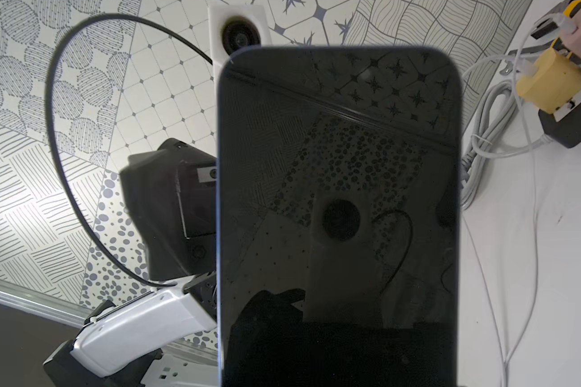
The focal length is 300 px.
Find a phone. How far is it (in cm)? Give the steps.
Position in the image: (337, 167)
Endpoints: (218, 277), (457, 277)
Span in pixels = 457 − 218 = 239 px
True span ≈ 6.8 cm
Distance = focal length × true span / span in pixels = 300 × 6.8 / 239 = 8.5 cm
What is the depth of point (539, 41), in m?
0.430
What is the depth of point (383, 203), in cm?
8.4
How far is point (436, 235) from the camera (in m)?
0.084
